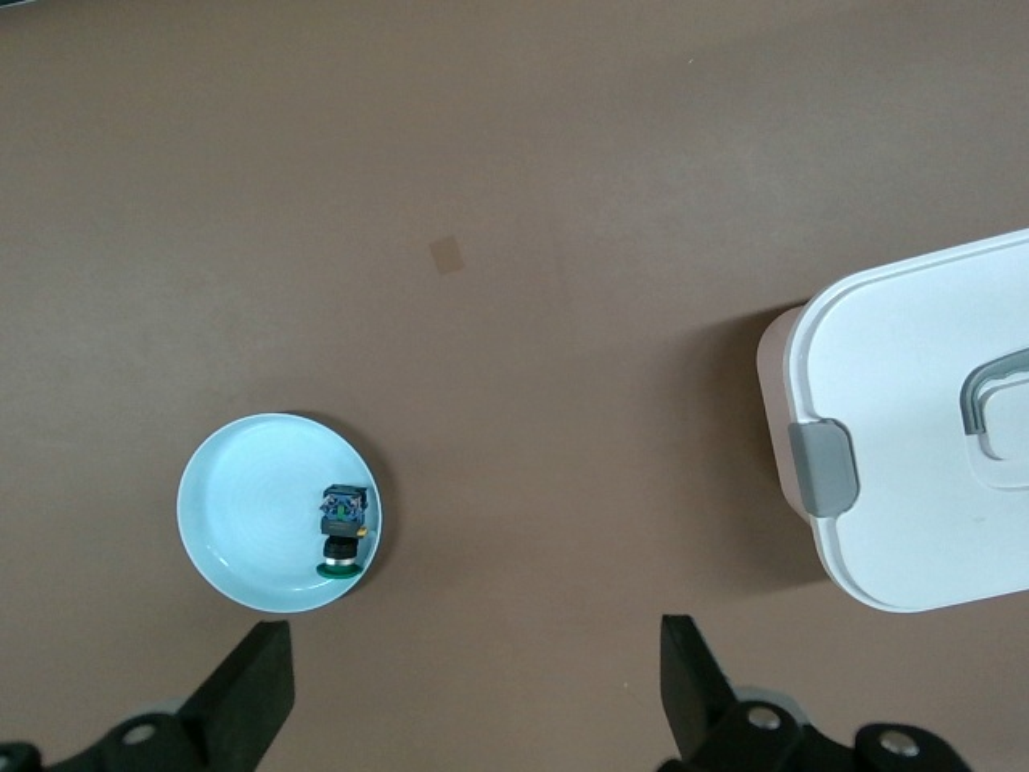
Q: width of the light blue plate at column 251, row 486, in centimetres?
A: 18.3
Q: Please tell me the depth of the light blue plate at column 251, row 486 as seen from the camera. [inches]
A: 22.5
